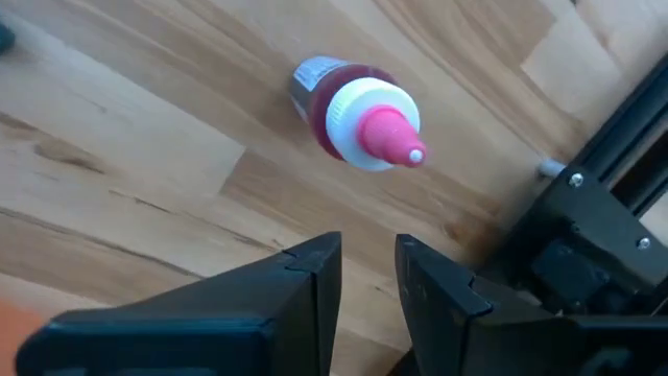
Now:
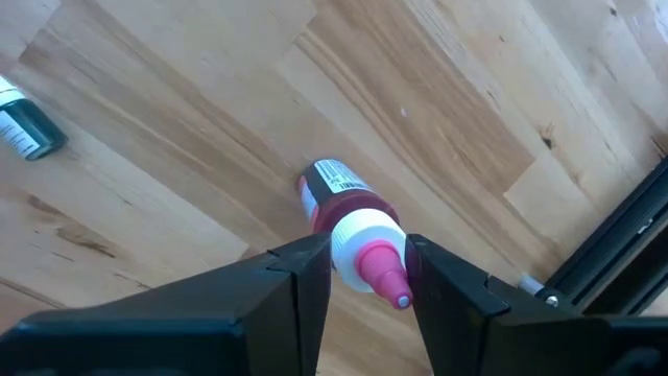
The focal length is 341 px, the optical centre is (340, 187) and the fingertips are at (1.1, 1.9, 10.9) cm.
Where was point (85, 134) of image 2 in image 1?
[35, 29]
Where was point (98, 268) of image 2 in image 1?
[89, 187]
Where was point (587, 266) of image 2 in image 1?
[614, 142]
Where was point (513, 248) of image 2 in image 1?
[531, 127]
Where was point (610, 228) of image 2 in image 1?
[637, 99]
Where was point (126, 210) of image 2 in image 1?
[104, 118]
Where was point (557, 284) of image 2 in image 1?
[583, 161]
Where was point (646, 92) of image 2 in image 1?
out of view
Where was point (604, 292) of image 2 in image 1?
[633, 167]
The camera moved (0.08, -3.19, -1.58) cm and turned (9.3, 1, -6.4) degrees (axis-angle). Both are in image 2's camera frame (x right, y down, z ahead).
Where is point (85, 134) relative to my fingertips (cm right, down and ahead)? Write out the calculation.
Match in image 1: (35, 29)
Lens distortion: small
With the camera's turn undone = (35, 29) rotated by (-9.3, -1, 6.4) degrees = (60, 59)
Parallax in y = 59 - 134 = -75 px
Pixels from centre = 59 - 187 = -128 px
Depth = (focal length × move down - pixels from centre × move ahead) / parallax = (341 × (-3.19) - (-128) × (-1.58)) / (-75) = (-1087.79 - 202.24) / (-75) = -1290.03 / (-75) = 17.2 cm
Right of the camera ≈ -13.1 cm
Down from the camera ≈ -2.7 cm
From the fingertips = (right, down, depth) - fingertips = (-13.1, -2.7, 17.2) - (1.1, 1.9, 10.9) = (-14.2, -4.6, 6.3) cm
If I closed now, would that point be between the fingertips? no
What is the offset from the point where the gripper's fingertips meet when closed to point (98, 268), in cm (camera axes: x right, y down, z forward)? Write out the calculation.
Match in image 1: (89, 187)
Lens distortion: small
With the camera's turn undone = (89, 187) rotated by (-9.3, -1, 6.4) degrees = (76, 214)
Parallax in y = 214 - 268 = -54 px
Pixels from centre = 214 - 187 = 27 px
Depth = (focal length × move down - pixels from centre × move ahead) / parallax = (341 × (-3.19) - 27 × (-1.58)) / (-54) = (-1087.79 - (-42.66)) / (-54) = -1045.13 / (-54) = 19.4 cm
Right of the camera ≈ -14.0 cm
Down from the camera ≈ 4.7 cm
From the fingertips = (right, down, depth) - fingertips = (-14.0, 4.7, 19.4) - (1.1, 1.9, 10.9) = (-15.1, 2.8, 8.5) cm
If I closed now, would that point be between the fingertips? no
